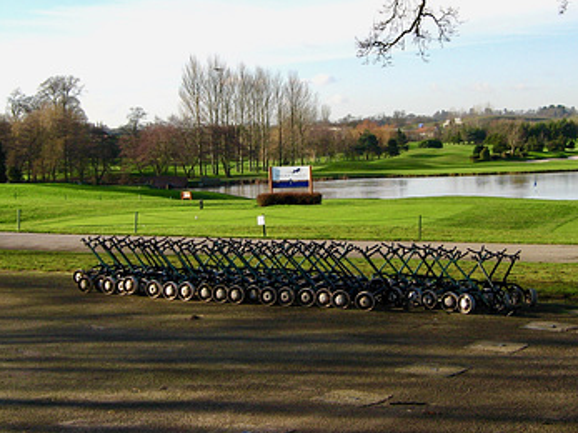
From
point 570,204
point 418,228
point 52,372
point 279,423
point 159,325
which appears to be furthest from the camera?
point 570,204

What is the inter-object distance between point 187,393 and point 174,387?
0.36 m

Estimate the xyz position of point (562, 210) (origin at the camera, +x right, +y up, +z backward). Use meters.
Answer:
(12.39, 0.26, -36.90)

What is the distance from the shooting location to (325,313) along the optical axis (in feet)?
46.3

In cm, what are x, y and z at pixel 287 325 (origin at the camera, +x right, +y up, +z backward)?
(-2, -171, -1318)

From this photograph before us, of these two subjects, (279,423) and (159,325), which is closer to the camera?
(279,423)

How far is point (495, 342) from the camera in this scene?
11.5 m

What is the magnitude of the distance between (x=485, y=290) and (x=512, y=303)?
0.47m

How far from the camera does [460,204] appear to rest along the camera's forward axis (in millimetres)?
40040

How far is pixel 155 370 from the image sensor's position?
10.5 meters

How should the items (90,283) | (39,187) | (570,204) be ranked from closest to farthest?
(90,283), (570,204), (39,187)

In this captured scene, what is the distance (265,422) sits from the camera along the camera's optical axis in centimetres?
821

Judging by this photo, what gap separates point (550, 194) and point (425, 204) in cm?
2159

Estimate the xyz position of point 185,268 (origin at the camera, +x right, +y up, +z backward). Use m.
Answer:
(-2.06, -1.04, -16.63)

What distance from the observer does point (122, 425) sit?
325 inches

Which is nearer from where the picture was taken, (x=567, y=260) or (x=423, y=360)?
(x=423, y=360)

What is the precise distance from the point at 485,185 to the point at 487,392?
66.3 m

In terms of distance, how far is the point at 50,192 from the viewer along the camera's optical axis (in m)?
65.5

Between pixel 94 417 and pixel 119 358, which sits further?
pixel 119 358

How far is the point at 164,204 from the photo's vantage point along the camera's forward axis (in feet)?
175

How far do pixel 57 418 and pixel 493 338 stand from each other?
6.12m

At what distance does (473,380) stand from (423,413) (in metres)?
1.42

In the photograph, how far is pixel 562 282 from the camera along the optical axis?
53.9 feet
